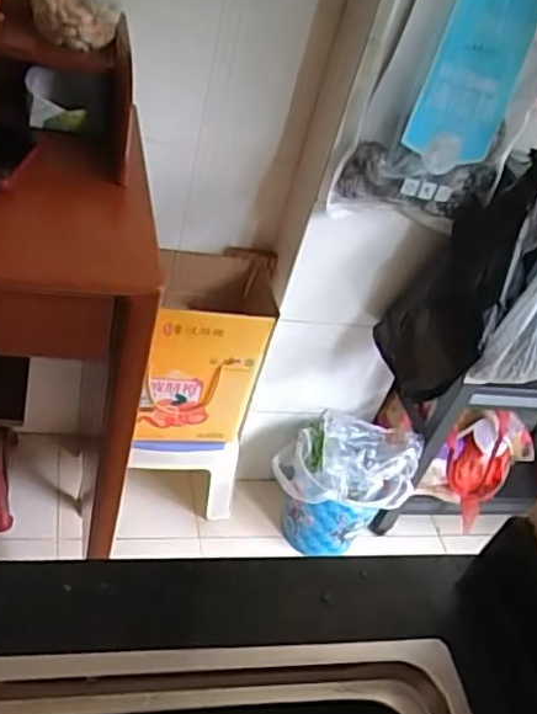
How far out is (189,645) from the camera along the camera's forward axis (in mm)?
488

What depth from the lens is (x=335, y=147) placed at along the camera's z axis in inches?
49.58

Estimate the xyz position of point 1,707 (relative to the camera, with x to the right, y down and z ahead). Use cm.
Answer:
(-17.9, 23.5, 43.9)

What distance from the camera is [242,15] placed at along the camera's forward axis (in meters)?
1.115

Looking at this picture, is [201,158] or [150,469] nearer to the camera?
[201,158]

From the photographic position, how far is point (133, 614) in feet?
1.642

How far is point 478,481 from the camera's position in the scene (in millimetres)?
1563

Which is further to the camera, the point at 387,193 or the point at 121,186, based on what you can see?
the point at 387,193

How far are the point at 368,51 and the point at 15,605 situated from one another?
0.976 meters

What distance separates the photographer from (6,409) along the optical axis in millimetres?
1199

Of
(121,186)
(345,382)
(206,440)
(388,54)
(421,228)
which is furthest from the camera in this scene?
(345,382)

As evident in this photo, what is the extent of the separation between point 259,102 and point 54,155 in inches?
16.69

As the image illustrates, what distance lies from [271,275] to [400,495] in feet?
1.763

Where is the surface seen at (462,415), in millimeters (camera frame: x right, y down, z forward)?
(407, 126, 1460)

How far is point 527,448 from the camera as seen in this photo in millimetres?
1581

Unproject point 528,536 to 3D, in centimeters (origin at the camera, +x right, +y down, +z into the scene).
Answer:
(22.6, 15.6, 59.3)

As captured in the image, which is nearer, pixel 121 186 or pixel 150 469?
pixel 121 186

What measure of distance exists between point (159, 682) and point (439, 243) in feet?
3.200

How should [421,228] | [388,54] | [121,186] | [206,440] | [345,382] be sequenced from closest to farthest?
[121,186] < [388,54] < [421,228] < [206,440] < [345,382]

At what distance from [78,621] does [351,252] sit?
955mm

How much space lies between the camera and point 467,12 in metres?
1.122

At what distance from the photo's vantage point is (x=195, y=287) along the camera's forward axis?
1.354 m

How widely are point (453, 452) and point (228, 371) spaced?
560mm
